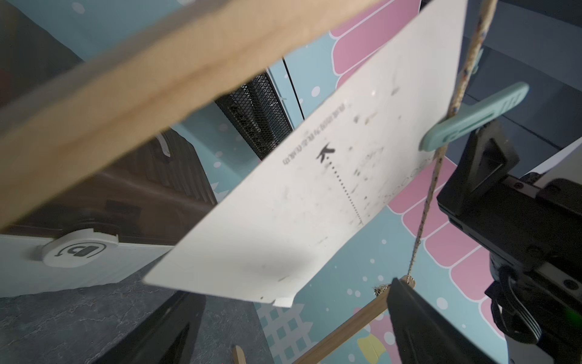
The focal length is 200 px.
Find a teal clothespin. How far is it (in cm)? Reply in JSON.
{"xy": [476, 115], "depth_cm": 10.5}
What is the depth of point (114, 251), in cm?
25.0
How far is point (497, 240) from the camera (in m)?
0.16
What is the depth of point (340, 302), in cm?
71.9
